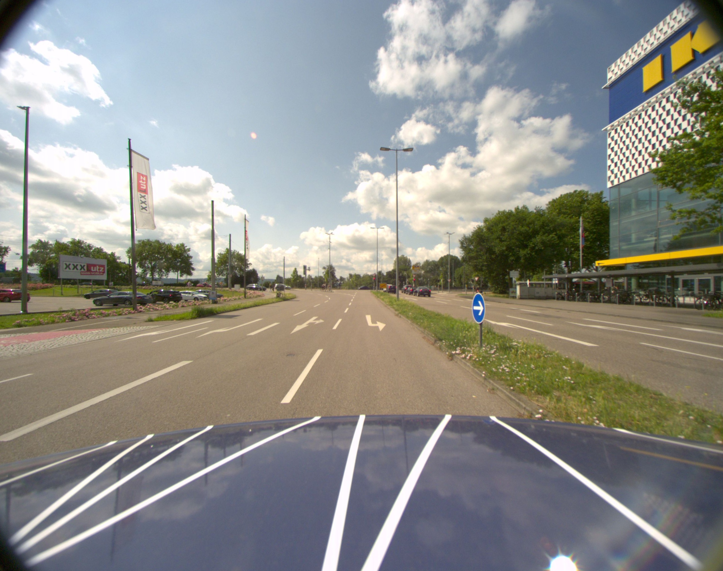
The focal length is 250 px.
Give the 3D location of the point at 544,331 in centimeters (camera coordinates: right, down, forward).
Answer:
(647, 154, 903)

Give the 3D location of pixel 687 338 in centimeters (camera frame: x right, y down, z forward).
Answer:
(1081, 166, 846)

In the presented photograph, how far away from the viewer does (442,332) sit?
6.76m

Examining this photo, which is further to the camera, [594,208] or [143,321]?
[594,208]

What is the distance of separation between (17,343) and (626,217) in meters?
54.0

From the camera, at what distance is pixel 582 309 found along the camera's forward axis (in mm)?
17957

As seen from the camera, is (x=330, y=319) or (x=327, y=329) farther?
(x=330, y=319)

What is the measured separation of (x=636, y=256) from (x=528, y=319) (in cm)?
3335

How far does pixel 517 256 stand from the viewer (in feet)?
98.5

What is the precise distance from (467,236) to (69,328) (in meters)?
38.9

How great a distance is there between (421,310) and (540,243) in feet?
67.0

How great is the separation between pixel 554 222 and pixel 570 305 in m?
11.7

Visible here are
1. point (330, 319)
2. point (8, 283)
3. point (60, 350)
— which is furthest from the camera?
point (8, 283)

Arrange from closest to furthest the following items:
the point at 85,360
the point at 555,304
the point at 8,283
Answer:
the point at 85,360 < the point at 555,304 < the point at 8,283

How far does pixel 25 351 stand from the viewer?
794 cm

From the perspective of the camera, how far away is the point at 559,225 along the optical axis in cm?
2736

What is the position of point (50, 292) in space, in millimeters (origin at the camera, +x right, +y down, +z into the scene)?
(-59239, 732, 48126)

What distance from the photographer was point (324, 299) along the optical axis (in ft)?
105

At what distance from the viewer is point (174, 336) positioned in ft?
33.0

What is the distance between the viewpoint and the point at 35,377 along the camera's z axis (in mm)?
5469

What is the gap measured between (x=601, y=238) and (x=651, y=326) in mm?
50458

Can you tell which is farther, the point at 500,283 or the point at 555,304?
the point at 500,283

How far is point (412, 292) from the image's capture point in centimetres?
4185
